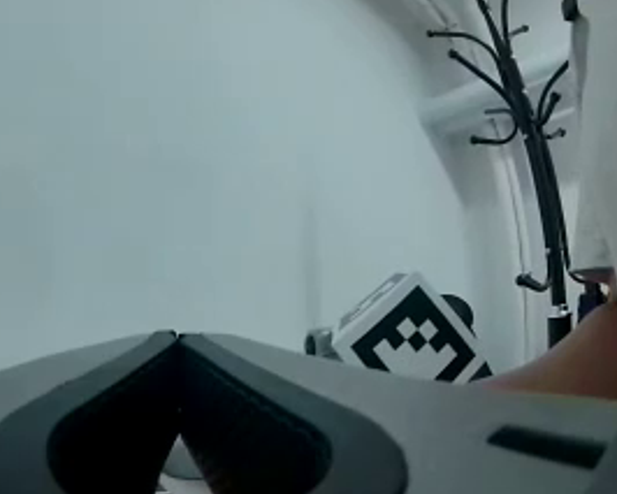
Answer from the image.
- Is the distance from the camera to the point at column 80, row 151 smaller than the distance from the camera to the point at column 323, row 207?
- Yes.
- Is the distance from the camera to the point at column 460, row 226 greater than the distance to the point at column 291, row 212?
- Yes.
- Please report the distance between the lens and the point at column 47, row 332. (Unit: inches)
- Approx. 22.2 in.
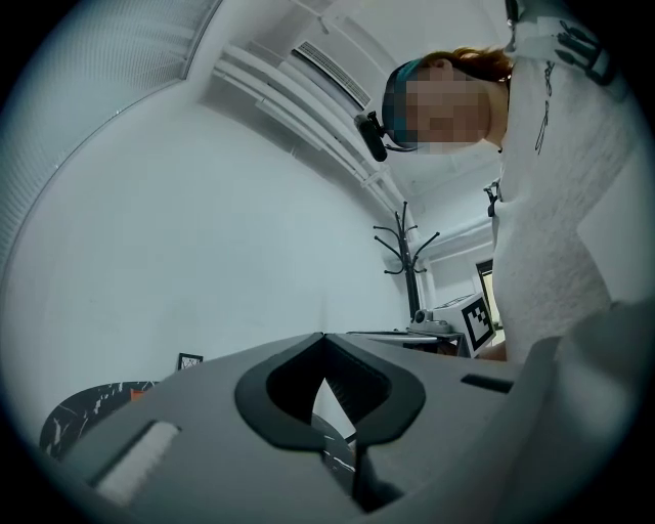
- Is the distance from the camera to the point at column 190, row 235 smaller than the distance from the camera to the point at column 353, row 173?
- Yes.
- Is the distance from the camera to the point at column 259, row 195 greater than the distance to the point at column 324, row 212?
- No.
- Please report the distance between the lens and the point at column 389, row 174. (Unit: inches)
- Approx. 70.3 in.
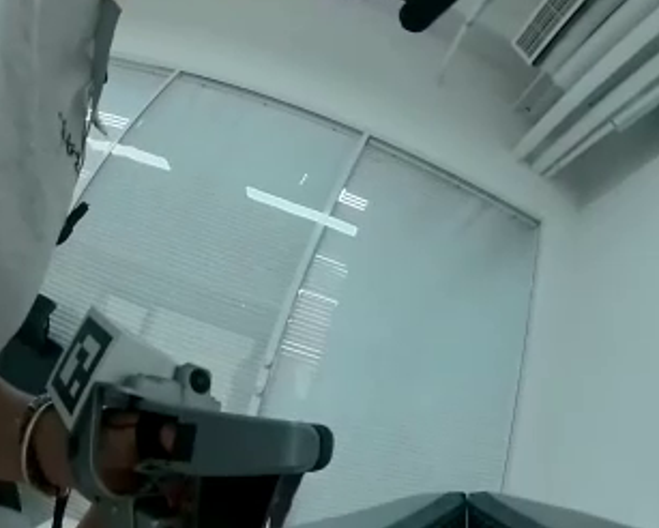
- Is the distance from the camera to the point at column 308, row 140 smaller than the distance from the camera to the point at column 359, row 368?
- No.
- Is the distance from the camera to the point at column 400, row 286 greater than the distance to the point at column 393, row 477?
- Yes.
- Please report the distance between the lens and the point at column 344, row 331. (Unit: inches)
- Approx. 53.0 in.
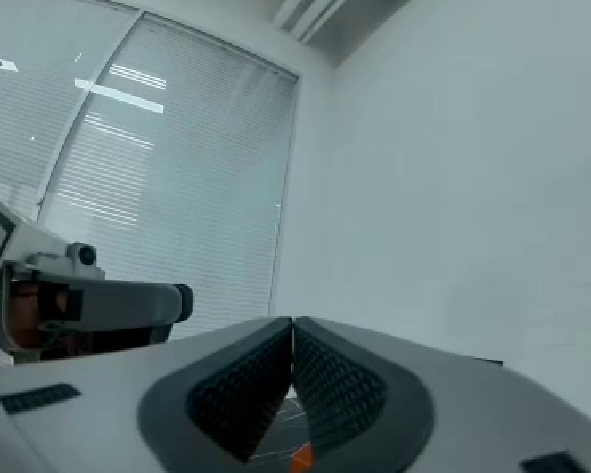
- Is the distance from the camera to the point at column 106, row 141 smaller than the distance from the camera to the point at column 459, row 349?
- No.
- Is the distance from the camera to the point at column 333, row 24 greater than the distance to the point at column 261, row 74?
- Yes.
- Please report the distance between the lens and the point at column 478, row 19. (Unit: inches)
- Approx. 24.9 in.
